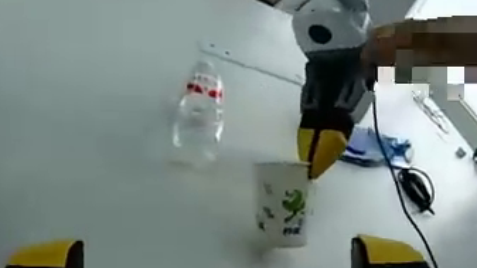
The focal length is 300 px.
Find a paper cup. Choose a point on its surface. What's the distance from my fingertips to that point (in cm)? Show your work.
Where the fingertips would meet: pixel (211, 226), depth ~ 12.4 cm
Paper cup: pixel (283, 203), depth ~ 26.1 cm
Ahead = object depth - fingertip depth = 26.1 - 12.4 = 13.7 cm
Right of the fingertips ~ 6.4 cm
Down from the fingertips ~ 3.4 cm
Distance = sqrt(ahead**2 + right**2 + down**2) = sqrt(13.7**2 + 6.4**2 + 3.4**2) = 15.5 cm
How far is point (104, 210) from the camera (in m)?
0.243
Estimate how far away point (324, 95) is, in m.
0.295
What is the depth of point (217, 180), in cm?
33.6
